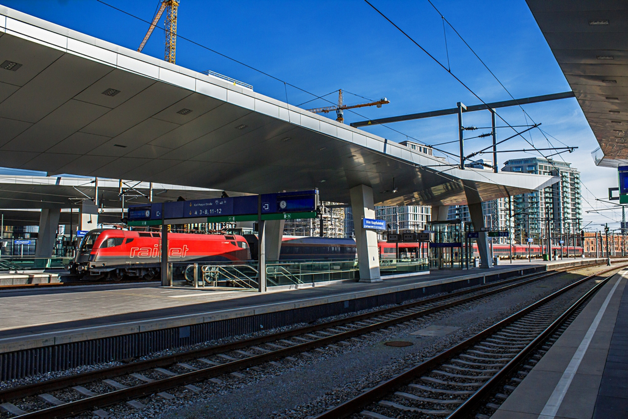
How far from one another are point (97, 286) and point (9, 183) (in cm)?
1775

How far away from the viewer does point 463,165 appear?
19.9 m

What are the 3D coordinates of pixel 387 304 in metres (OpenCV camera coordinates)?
(3.00, 3.85, 18.14)

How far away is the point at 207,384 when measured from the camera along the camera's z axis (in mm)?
7320

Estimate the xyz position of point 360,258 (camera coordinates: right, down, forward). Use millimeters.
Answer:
(2515, 2653, 24078)

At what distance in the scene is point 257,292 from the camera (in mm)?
17625

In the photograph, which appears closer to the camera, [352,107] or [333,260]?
[333,260]

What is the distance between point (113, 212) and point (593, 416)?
49.6 m

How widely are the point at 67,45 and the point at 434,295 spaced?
18938mm

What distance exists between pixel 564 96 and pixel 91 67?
18.4m

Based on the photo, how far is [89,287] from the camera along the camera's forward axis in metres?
20.7

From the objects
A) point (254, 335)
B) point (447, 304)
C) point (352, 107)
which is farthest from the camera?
point (352, 107)

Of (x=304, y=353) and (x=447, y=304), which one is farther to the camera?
(x=447, y=304)

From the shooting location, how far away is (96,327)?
922 centimetres

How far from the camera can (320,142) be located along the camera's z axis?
15.9 m

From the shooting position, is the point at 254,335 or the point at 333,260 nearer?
the point at 254,335

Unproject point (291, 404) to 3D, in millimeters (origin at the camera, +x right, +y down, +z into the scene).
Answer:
(-328, 2785, 6355)

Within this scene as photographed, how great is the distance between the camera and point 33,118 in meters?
11.4

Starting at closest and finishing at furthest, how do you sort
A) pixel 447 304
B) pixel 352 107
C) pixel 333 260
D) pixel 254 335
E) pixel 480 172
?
pixel 254 335 → pixel 447 304 → pixel 333 260 → pixel 480 172 → pixel 352 107

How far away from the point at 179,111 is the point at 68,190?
2948cm

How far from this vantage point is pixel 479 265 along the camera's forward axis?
4103cm

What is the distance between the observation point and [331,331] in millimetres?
11992

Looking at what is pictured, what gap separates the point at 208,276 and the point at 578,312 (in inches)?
558
